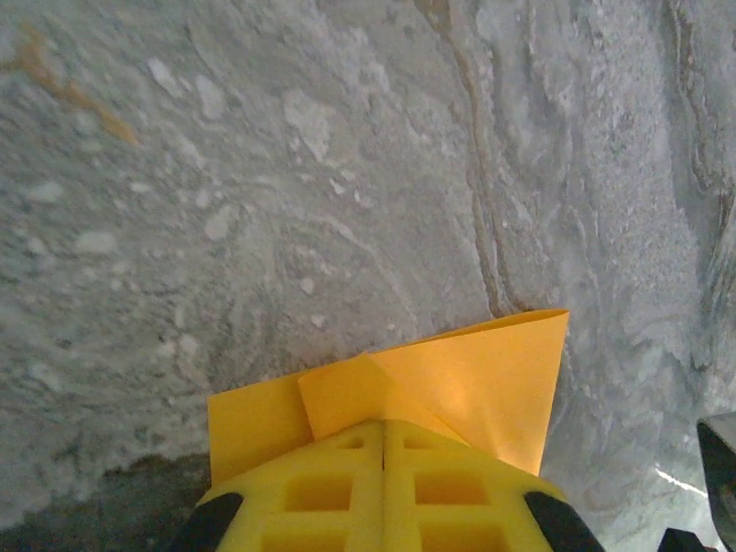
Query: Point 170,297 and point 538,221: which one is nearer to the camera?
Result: Point 170,297.
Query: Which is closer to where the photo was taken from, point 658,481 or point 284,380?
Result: Point 284,380.
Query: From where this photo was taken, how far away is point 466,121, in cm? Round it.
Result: 9 centimeters.
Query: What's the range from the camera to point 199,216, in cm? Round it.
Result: 6 centimeters.
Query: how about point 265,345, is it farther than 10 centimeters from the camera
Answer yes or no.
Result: No.
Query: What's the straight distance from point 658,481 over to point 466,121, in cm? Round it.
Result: 24 centimeters.
